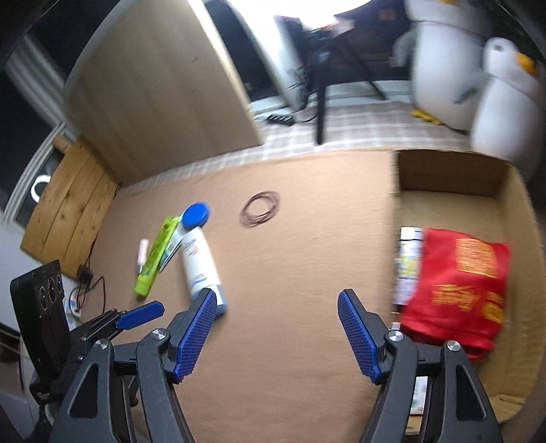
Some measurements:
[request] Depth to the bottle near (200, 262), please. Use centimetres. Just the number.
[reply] 26.9
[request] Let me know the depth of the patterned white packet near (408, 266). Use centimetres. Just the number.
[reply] 17.5
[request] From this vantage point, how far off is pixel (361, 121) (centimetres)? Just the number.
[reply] 33.2
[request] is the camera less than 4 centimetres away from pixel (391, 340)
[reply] no
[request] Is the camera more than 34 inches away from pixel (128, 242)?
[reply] no
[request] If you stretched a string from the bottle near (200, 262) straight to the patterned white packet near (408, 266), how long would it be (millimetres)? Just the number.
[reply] 245
